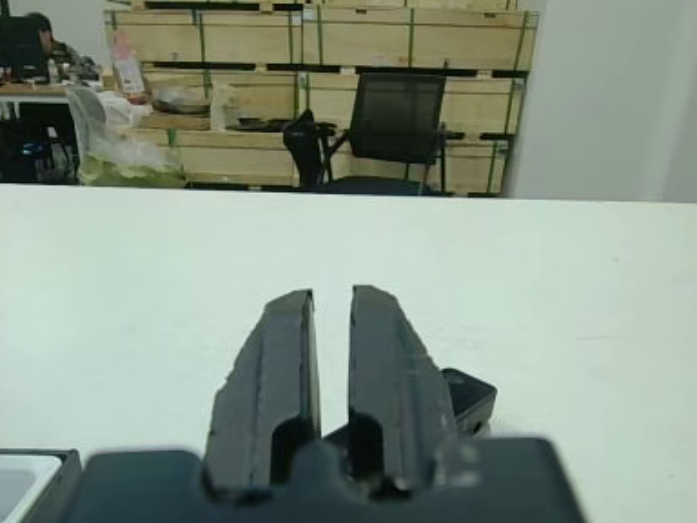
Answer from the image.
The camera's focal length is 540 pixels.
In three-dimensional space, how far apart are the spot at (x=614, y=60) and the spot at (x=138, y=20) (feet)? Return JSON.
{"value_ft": 7.7}
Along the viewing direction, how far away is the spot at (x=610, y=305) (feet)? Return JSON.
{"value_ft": 1.2}
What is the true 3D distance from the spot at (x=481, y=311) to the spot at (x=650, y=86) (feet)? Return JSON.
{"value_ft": 8.5}
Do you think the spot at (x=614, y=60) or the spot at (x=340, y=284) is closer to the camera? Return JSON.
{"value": "spot at (x=340, y=284)"}
